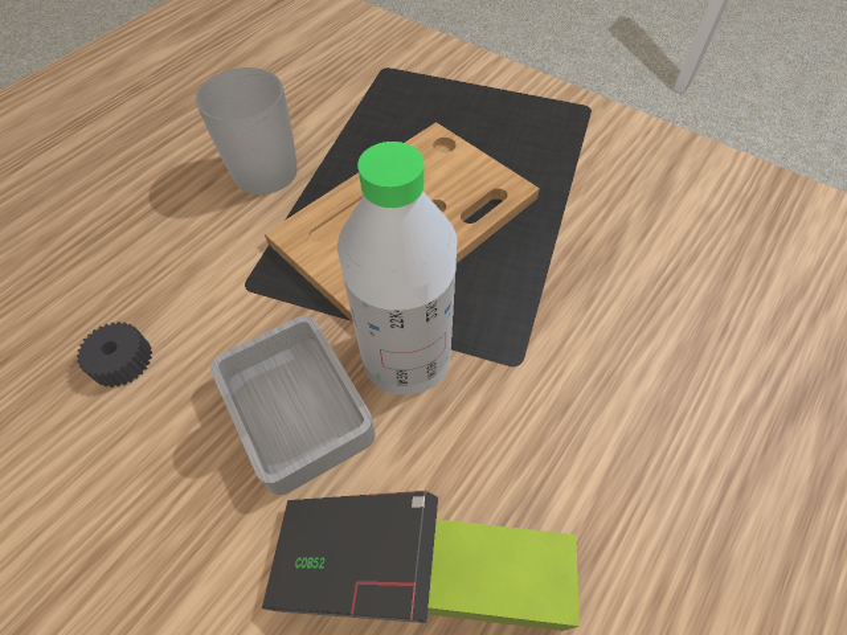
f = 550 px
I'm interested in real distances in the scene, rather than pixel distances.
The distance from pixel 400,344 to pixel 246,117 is 12 in.
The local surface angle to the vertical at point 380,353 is 0 deg.
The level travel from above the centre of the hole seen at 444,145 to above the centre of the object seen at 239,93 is 7 in.
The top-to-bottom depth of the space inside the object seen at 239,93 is 3 in.
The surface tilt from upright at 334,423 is 90 deg.
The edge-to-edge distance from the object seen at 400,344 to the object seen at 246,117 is 7 in.
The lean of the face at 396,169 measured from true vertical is 90 deg.
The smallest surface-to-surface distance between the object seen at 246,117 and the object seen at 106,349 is 6 in.
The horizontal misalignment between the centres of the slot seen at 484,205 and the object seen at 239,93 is 8 in.
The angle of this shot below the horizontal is 57 deg.
